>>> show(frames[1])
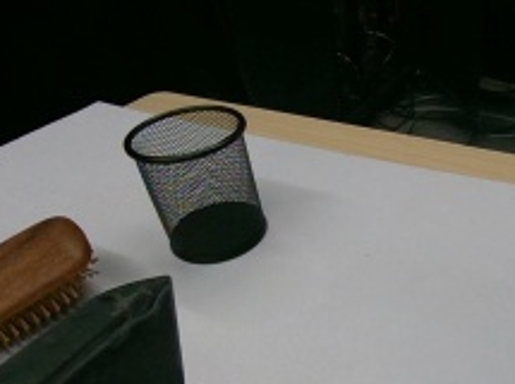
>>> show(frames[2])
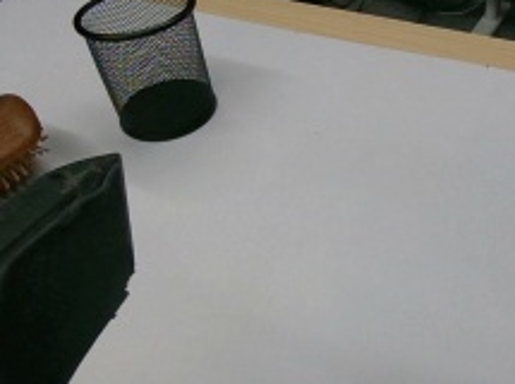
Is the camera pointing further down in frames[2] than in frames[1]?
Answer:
yes
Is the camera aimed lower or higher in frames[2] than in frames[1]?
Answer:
lower
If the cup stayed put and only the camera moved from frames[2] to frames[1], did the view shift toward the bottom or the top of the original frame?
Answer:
the top
